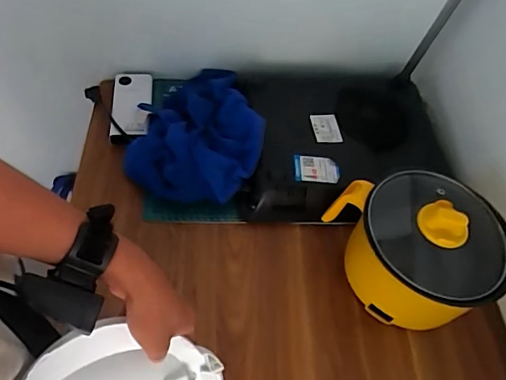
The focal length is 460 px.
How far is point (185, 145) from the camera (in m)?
0.719
